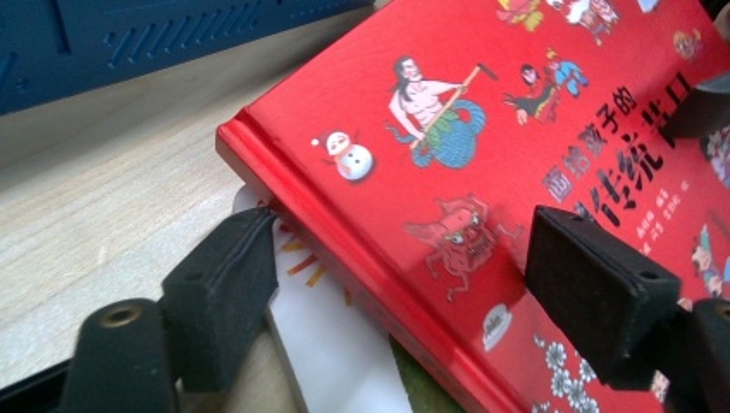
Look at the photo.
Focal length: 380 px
Operator: Let me check the distance from point [513, 293] to point [481, 174]. (in cm) Number only.
Robot: 3.0
Operator: distance point [200, 284] and point [587, 245]
(in cm) Number only.
Robot: 7.1
Operator: Tell me how far into the scene point [489, 238] sits, measured from the camera. (in cm) Number only.
Robot: 9.1
Operator: Which has the larger depth value, point [142, 327] or point [513, 293]?
Robot: point [513, 293]
Operator: How far does point [587, 245] lie from the point of view of this shot? (in cm) Number only.
Robot: 7.3
Operator: I need the depth offset of point [481, 174] relative to point [200, 284], please. (in cm) Number only.
Robot: 3.3
Operator: I need the actual distance from point [543, 240] to point [489, 238], not the on-screen one. (in cm) Number only.
Robot: 1.2
Operator: Is it more than 6 centimetres from the camera to point [543, 240]?
Robot: Yes
